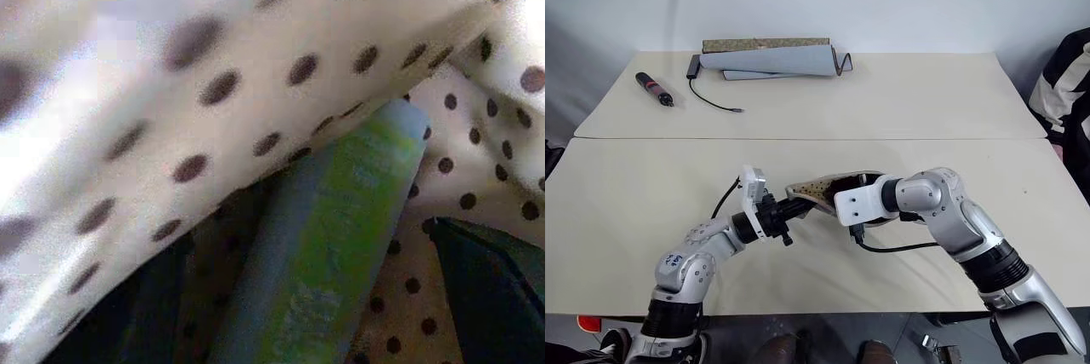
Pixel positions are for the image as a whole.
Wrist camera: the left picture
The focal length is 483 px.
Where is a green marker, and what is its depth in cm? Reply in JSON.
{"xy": [316, 292], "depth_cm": 9.1}
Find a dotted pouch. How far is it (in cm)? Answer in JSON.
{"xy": [535, 86], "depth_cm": 8.1}
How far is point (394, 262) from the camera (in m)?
0.11
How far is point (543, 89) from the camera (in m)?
0.08
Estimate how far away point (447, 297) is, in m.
0.09
